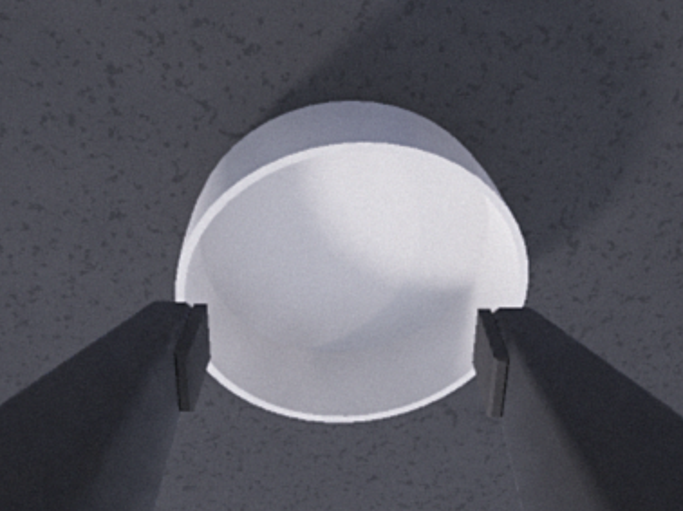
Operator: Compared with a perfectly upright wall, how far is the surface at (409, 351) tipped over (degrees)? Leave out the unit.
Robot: 5
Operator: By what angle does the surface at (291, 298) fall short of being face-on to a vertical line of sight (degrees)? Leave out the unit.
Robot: 0
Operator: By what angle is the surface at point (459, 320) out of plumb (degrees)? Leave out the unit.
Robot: 5
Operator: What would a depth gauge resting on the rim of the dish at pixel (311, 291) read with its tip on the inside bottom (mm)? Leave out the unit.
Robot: 23
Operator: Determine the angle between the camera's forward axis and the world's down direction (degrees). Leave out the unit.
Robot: 36
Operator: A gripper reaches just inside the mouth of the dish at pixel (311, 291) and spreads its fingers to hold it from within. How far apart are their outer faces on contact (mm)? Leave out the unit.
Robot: 77
